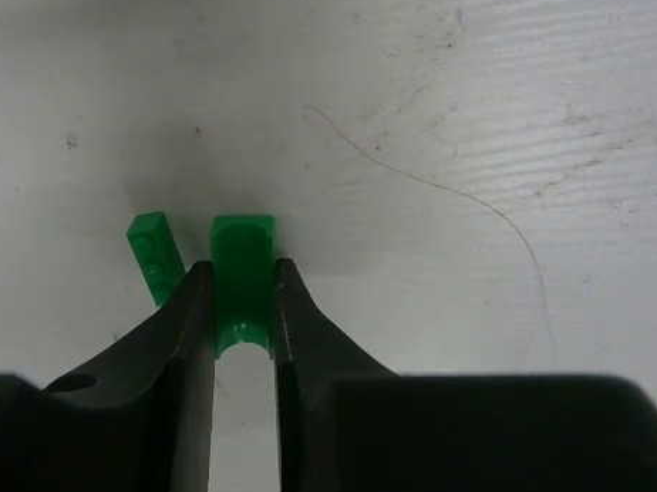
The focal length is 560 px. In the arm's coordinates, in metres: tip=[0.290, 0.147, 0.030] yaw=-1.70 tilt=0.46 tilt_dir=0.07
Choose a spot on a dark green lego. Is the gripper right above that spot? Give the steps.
Dark green lego: pixel (243, 266)
Where the gripper would land: (247, 271)
Error right in the image ≈ 0.000 m
Error up in the image ≈ 0.007 m
Image right, in the arm's axes = (cos(yaw), sin(yaw)) = (cos(-1.70), sin(-1.70)) = (-0.129, -0.992)
Image up, in the arm's axes = (-sin(yaw), cos(yaw)) = (0.992, -0.129)
Move = error right · image right + error up · image up = 0.000 · (-0.129, -0.992) + 0.007 · (0.992, -0.129) = (0.007, -0.001) m
New position = tip + move = (0.290, 0.147) + (0.007, -0.001) = (0.297, 0.146) m
Length of the move = √(0.007² + (-0.001)²) = 0.007 m
Lined up (within 0.02 m)? 0.007 < 0.02, so yes
